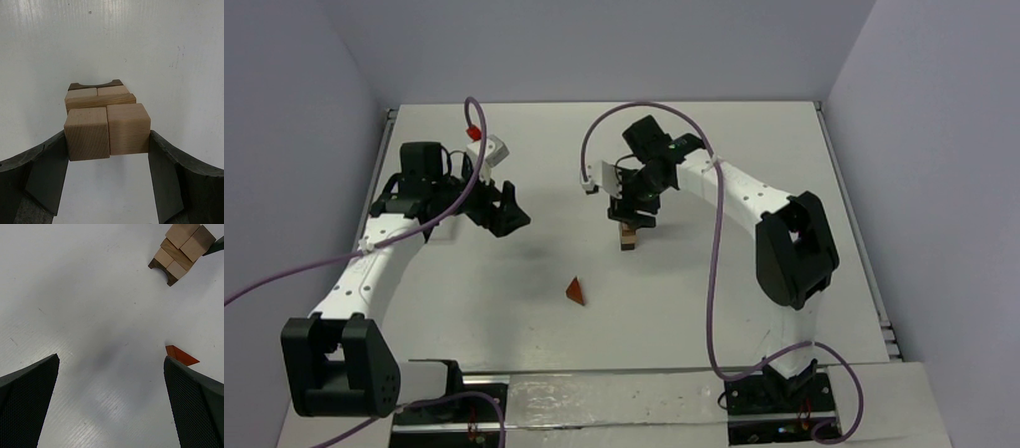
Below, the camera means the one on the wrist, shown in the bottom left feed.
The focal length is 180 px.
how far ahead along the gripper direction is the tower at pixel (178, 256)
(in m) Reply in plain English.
To be level with the tower at pixel (178, 256), the gripper must still advance 0.198m.
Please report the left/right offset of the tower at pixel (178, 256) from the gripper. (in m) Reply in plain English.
Measured sideways from the fingers, the position of the tower at pixel (178, 256) is 0.100m to the right.
